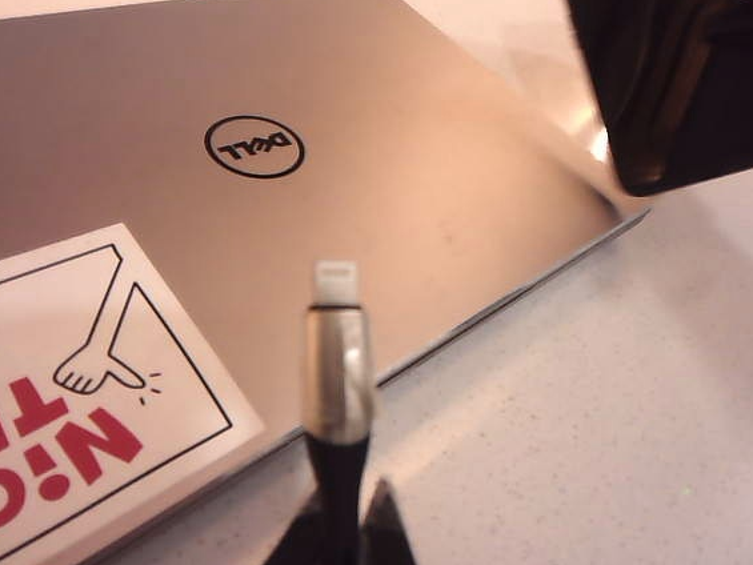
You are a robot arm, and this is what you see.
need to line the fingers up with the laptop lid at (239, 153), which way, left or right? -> left
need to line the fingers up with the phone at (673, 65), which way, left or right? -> right
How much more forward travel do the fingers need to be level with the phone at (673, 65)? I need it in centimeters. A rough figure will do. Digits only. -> 25
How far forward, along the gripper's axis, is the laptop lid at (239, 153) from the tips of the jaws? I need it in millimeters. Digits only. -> 172
